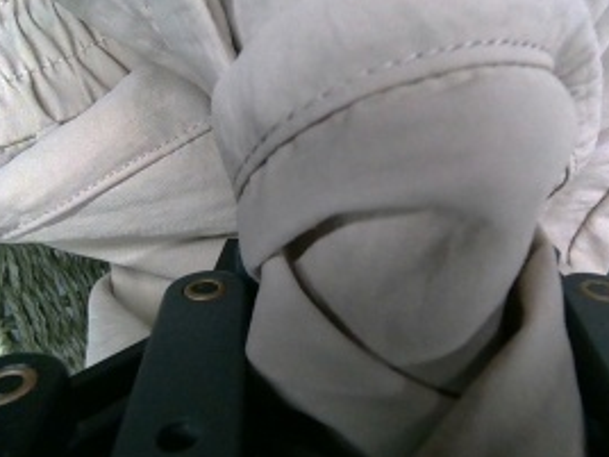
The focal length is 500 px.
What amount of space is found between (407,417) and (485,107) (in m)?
0.041

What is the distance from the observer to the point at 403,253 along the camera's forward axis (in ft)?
0.213

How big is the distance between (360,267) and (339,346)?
1.1 cm

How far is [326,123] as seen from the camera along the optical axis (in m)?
0.067

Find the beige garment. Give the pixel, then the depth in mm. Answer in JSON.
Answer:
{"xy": [396, 169], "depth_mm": 64}

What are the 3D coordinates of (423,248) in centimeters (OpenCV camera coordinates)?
(1.6, 0.3, 6.4)

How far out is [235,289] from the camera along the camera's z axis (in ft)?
0.264

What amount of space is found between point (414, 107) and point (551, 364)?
0.122 ft

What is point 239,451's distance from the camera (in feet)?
0.168

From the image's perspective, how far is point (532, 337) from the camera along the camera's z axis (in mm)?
63

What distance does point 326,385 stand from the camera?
65 mm

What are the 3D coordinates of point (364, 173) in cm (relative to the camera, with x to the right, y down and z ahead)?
(0.8, -0.7, 6.5)

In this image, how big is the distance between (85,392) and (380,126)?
54 mm

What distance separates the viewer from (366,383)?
0.212ft

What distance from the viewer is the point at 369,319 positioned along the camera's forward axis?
2.68 inches
